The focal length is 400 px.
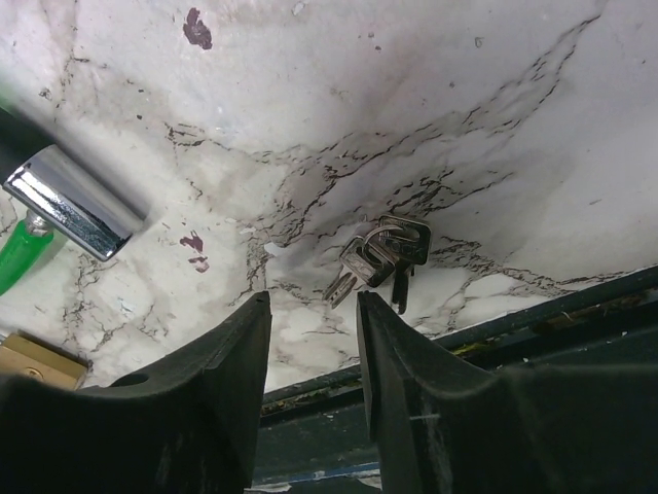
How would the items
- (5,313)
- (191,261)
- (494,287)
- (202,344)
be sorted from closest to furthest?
(202,344)
(494,287)
(191,261)
(5,313)

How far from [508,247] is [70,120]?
0.503 ft

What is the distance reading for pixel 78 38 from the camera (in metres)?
0.116

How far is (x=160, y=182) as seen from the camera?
14.4cm

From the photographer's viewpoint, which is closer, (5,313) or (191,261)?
(191,261)

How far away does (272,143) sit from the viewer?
0.413 ft

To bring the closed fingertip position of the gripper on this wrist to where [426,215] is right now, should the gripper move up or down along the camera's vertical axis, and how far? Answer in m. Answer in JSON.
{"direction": "up", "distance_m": 0.031}

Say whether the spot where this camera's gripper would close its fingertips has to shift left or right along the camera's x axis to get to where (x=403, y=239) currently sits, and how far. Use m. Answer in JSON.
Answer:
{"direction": "right", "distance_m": 0.030}

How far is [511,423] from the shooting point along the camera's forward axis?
3.4 centimetres

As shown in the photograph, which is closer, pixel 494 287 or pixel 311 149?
pixel 311 149

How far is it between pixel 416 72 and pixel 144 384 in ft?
0.313

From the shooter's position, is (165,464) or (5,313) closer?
(165,464)

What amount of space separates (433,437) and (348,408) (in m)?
0.181

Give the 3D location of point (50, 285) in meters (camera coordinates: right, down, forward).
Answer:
(-0.140, 0.018, 0.199)

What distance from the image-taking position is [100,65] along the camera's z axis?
0.393 feet

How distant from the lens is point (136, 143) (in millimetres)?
135

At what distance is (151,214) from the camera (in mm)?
155

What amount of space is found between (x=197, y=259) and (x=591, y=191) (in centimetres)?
14.2

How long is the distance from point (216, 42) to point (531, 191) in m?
0.100

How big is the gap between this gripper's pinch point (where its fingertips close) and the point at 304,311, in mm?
27

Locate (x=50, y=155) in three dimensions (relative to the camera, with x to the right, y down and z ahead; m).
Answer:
(-0.093, -0.031, 0.131)

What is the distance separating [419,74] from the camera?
0.105 m

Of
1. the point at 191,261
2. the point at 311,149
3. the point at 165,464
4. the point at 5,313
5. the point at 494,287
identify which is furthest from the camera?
the point at 5,313

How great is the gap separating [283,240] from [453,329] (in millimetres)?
78

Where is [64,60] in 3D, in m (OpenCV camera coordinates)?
(-0.081, -0.058, 0.121)

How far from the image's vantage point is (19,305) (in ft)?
0.709

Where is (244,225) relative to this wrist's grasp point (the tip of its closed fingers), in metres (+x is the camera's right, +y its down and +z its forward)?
(-0.027, -0.028, 0.001)
